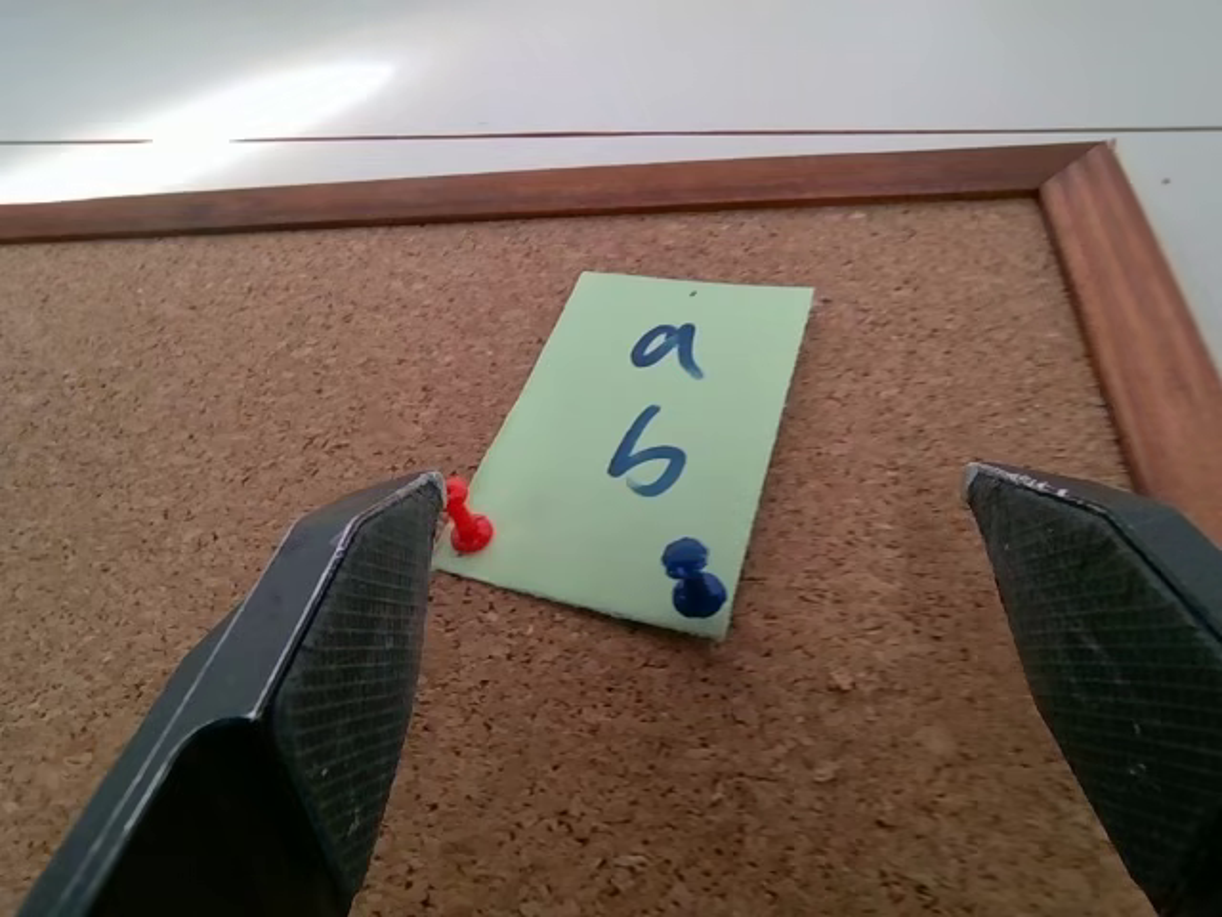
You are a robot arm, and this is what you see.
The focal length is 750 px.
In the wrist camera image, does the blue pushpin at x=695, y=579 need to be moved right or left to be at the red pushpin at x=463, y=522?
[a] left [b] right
[a] left

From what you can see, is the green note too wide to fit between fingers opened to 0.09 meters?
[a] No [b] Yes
[a] No

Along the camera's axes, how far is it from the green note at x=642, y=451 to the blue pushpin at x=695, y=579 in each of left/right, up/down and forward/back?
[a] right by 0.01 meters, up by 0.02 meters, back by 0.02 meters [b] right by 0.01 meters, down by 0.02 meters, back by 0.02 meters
[b] right by 0.01 meters, down by 0.02 meters, back by 0.02 meters

